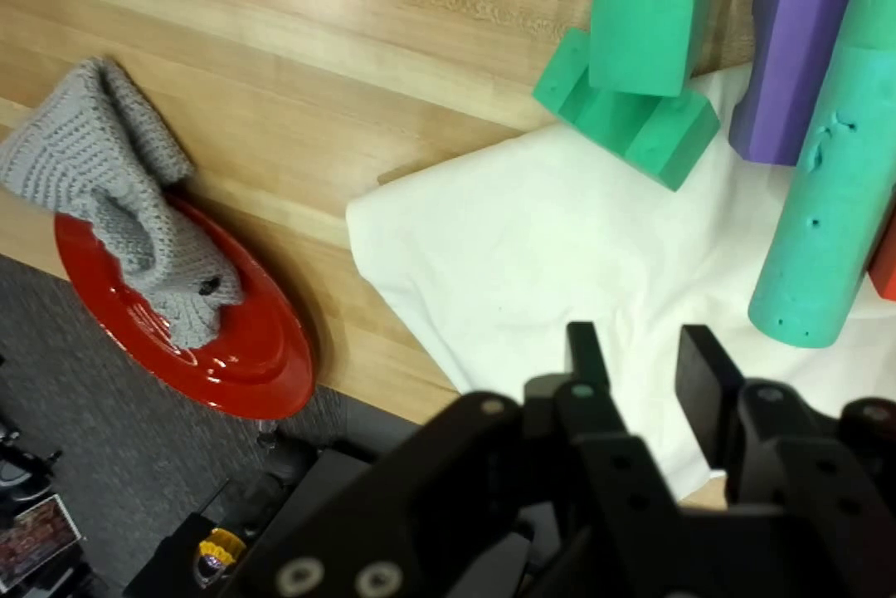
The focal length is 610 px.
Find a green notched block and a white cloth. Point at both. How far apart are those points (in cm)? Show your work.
Green notched block: at (654, 129), depth: about 25.4 cm
White cloth: at (525, 239), depth: about 34.5 cm
Difference in the image plane: about 6.6 cm
Depth difference = 34.5 - 25.4 = 9.1 cm
Total distance = sqrt(difference in the image plane^2 + depth difference^2) = sqrt(6.6^2 + 9.1^2) = 11.2 cm
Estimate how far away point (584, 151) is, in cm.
30.9
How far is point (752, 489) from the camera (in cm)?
11.7
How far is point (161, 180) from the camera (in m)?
0.43
